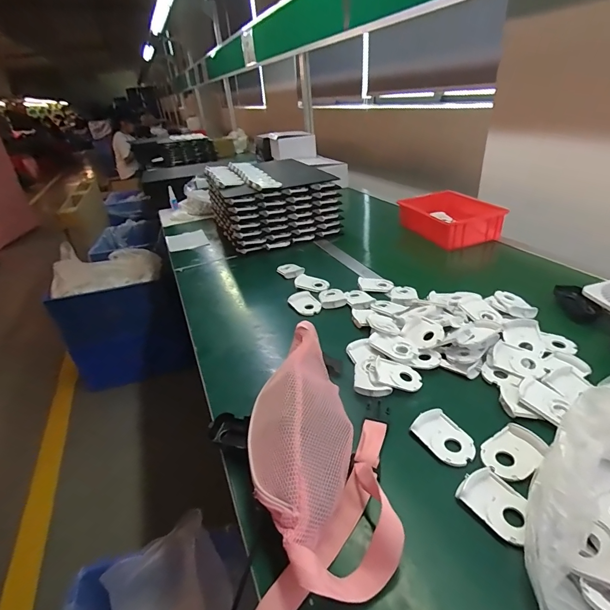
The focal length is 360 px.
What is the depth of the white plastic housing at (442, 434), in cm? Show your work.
Edge pixels: (419, 414), (470, 461)
True size ≈ 9.5 cm
Size in the image = sqrt((470 - 419)^2 + (461 - 414)^2) = 69 px
Distance from the camera = focal length * true size / size in the image = 360 * 9.5 / 69 = 49.6 cm
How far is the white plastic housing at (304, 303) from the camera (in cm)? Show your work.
Edge pixels: (293, 293), (315, 314)
True size ≈ 7.1 cm
Size in the image = sqrt((315 - 293)^2 + (314 - 293)^2) = 30 px
Distance from the camera = focal length * true size / size in the image = 360 * 7.1 / 30 = 85.2 cm
